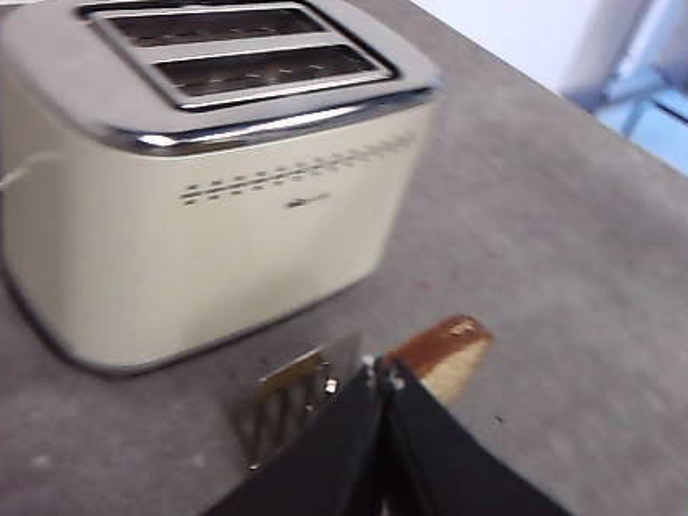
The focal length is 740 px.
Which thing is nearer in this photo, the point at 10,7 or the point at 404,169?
the point at 404,169

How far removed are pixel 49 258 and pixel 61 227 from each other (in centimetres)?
3.2

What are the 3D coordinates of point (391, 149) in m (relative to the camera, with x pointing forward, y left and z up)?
(0.466, -0.030, 0.069)

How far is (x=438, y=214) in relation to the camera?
687mm

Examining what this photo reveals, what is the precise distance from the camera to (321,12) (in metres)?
0.510

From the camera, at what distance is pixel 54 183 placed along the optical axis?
38.1cm

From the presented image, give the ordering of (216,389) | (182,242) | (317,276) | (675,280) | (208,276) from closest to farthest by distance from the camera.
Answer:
(182,242)
(208,276)
(216,389)
(317,276)
(675,280)

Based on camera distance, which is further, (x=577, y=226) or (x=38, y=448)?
(x=577, y=226)

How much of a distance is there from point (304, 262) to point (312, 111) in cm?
11.6

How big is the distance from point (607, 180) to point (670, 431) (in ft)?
1.179

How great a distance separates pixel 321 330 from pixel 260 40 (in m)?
0.205

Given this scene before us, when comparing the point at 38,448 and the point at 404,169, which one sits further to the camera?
the point at 404,169

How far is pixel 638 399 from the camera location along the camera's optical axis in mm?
561

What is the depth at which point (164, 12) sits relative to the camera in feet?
1.480

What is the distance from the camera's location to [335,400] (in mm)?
114

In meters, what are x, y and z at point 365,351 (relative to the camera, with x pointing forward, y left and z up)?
(0.529, -0.015, -0.067)

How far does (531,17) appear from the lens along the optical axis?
1585mm

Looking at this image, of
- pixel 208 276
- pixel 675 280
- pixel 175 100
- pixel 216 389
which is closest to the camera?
pixel 175 100

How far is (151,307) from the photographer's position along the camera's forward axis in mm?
417

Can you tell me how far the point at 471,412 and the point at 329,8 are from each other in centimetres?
29.7

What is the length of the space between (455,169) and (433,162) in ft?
0.075

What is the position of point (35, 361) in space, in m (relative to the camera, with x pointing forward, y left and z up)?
(0.456, 0.183, -0.061)

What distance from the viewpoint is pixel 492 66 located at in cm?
99.3
